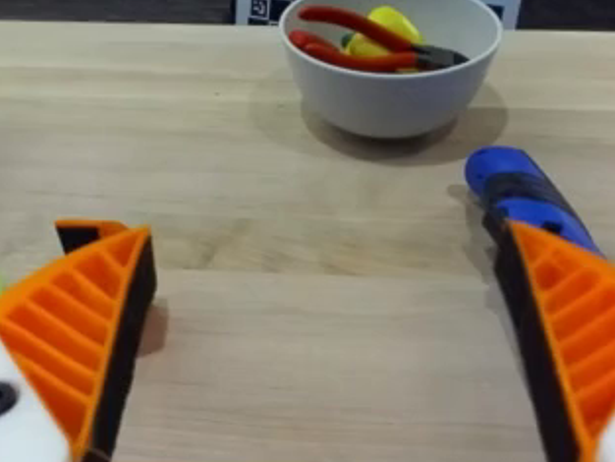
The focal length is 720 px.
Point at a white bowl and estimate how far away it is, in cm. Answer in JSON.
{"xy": [380, 105], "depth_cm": 45.4}
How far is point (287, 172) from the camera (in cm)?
48.2
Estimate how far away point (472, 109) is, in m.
0.54
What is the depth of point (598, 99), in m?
0.55
